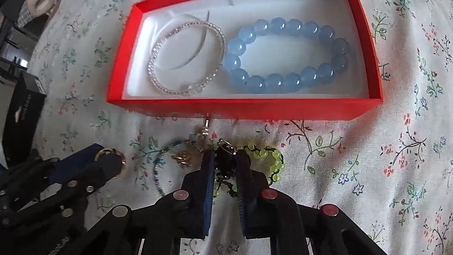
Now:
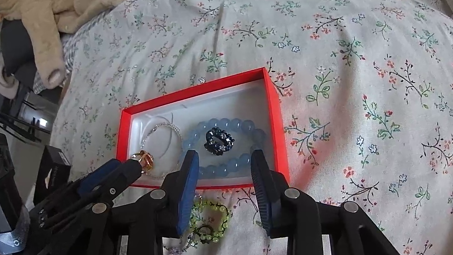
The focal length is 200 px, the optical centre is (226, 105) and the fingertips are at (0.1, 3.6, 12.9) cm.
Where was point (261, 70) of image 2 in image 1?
out of view
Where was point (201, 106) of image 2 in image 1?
[256, 5]
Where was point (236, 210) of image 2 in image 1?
[284, 149]
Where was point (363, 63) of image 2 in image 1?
[414, 20]
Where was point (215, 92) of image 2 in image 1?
out of view
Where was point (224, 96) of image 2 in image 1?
out of view
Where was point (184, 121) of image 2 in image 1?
[228, 20]
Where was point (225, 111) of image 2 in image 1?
[294, 14]
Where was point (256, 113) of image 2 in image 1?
[335, 24]
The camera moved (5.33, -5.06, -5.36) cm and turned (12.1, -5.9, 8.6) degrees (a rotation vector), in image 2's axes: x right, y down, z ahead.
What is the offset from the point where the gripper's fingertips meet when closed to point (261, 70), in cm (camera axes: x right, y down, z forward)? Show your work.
Match in image 1: out of view, so can't triangulate
Estimated depth ≈ 16.6 cm
Right of the camera = (x - centre x) · depth / focal length = (261 - 226) · 16.6 / 200 = 2.9 cm
Down from the camera = (y - centre y) · depth / focal length = (70 - 105) · 16.6 / 200 = -2.9 cm
Offset = (right, down, depth) - fingertips = (2.9, -2.9, 16.6) - (0.1, 3.6, 12.9) = (2.8, -6.5, 3.7) cm
Between the fingers? no
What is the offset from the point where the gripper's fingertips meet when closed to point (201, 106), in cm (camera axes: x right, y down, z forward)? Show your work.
Match in image 1: (256, 5)
Lens distortion: large, but it has little effect on this depth
Without the rotation = (256, 5) rotated by (-12.1, 5.9, -8.6) degrees = (263, 48)
Disparity in x = 263 - 201 = 62 px
Pixels from centre = 263 - 226 = 37 px
Depth = (focal length · move right - pixels from centre · move ahead) / disparity = (200 · 5.33 - 37 · (-5.36)) / 62 = (1066 - (-198.32)) / 62 = 1264.32 / 62 = 20.4 cm
Right of the camera = (x - centre x) · depth / focal length = (201 - 226) · 20.4 / 200 = -2.5 cm
Down from the camera = (y - centre y) · depth / focal length = (106 - 105) · 20.4 / 200 = 0.1 cm
Offset = (right, down, depth) - fingertips = (-2.5, 0.1, 20.4) - (0.1, 3.6, 12.9) = (-2.6, -3.5, 7.5) cm
Between the fingers? no
